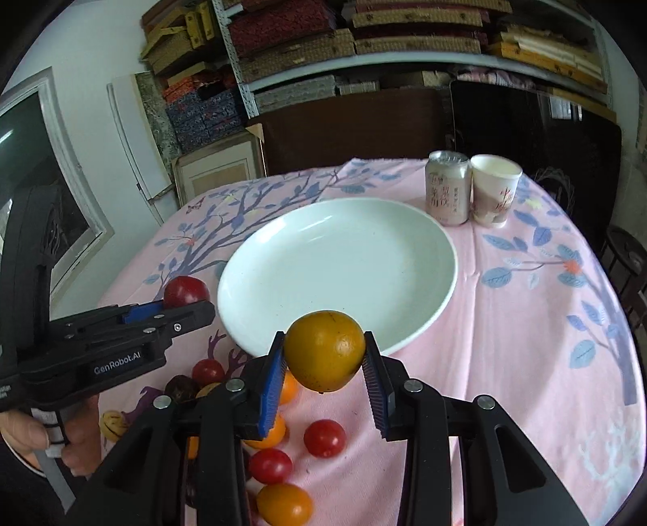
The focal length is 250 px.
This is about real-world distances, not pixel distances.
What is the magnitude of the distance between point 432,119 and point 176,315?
1077 mm

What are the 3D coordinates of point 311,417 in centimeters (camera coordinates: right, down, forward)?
(-1.1, 11.1, 17.3)

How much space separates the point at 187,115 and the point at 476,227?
1.572 meters

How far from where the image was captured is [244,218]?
451 millimetres

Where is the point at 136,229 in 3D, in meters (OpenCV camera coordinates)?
(-1.062, -0.262, 1.085)

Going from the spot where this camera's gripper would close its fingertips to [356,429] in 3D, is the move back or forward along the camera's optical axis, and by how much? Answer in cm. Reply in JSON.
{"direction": "forward", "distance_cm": 3.0}

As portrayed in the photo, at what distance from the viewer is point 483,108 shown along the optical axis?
0.628 m

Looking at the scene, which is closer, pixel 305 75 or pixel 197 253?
pixel 197 253

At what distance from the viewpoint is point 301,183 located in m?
0.482

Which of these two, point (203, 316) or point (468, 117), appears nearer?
point (203, 316)

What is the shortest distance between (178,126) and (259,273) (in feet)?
4.903

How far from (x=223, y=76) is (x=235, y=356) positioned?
1641mm

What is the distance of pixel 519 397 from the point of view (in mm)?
132

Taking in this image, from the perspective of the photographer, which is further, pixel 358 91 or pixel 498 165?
pixel 358 91

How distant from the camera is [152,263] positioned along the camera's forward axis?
416mm

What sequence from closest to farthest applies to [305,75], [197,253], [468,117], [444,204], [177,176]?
[444,204] → [197,253] → [468,117] → [305,75] → [177,176]

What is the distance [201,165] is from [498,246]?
1388 millimetres

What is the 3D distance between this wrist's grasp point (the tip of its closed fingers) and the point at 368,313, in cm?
10.7

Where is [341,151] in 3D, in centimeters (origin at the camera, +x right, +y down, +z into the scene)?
(7.1, -54.8, 100.6)

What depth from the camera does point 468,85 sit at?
593 mm

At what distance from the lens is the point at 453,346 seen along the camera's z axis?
187 millimetres

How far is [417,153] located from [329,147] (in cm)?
38.9

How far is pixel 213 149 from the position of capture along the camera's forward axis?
1.098m

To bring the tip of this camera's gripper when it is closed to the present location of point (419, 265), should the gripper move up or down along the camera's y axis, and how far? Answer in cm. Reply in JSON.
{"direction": "up", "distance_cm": 4.7}

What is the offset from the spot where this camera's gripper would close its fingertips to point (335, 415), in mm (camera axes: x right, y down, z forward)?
(6, 71, 42)

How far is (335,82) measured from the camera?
86.7cm

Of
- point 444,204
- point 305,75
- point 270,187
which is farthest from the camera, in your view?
point 305,75
